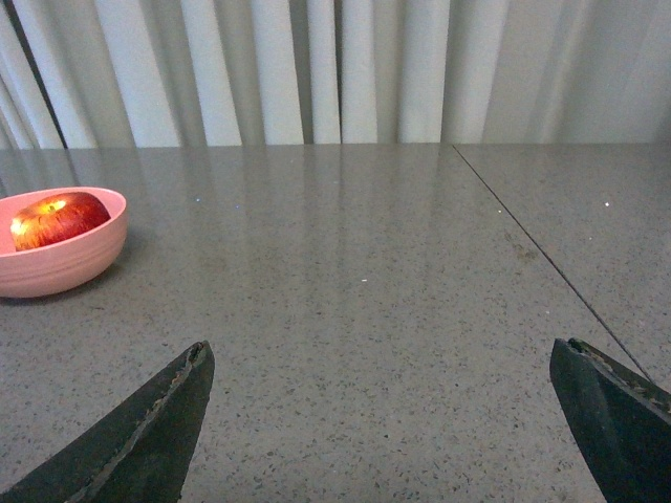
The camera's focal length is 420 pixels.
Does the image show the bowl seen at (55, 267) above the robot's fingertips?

yes

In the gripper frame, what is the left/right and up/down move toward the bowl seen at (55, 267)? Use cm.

left 21.3; down 8.8

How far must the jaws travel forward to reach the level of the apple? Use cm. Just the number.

22.5

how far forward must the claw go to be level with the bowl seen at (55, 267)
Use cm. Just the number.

17.9

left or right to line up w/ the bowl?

left

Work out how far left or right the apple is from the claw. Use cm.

left 23.0

